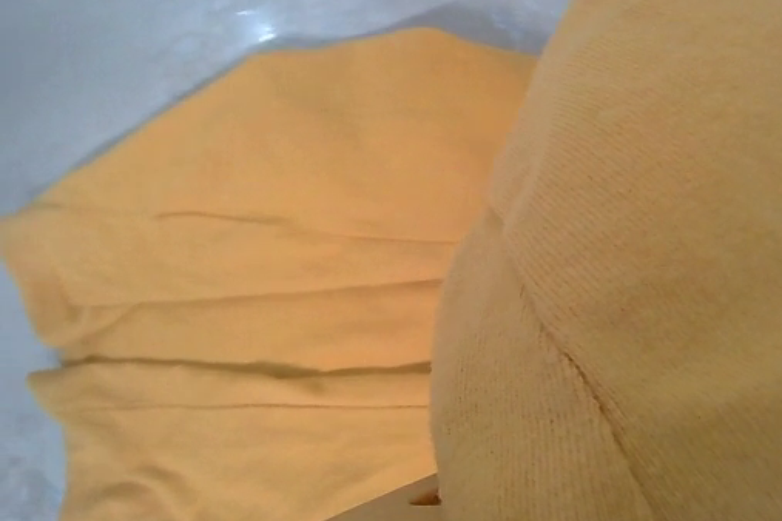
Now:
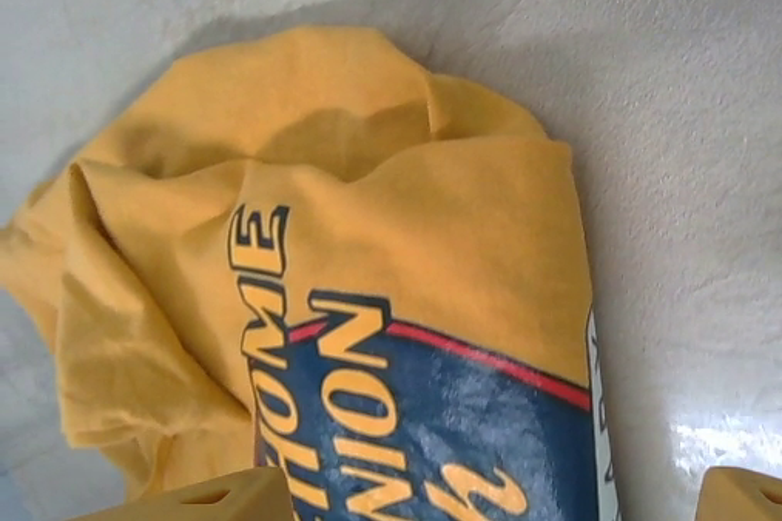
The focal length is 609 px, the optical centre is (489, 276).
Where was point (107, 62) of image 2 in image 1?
[105, 100]
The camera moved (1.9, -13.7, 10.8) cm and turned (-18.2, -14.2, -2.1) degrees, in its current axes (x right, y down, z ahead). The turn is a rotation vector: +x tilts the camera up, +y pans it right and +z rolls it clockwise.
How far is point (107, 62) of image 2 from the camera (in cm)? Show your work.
In image 1: (105, 100)
Lens distortion: small
Without the rotation = (105, 100) rotated by (18.2, 14.2, 2.1) degrees = (262, -114)
Disparity in y = -114 − 62 = -176 px
Pixels from centre = -114 − 276 = -390 px
Depth = (focal length × move down − pixels from centre × move ahead) / disparity = (609 × (-13.7) − (-390) × 10.8) / (-176) = (-8343.3 − (-4212)) / (-176) = -4131.3 / (-176) = 23.5 cm
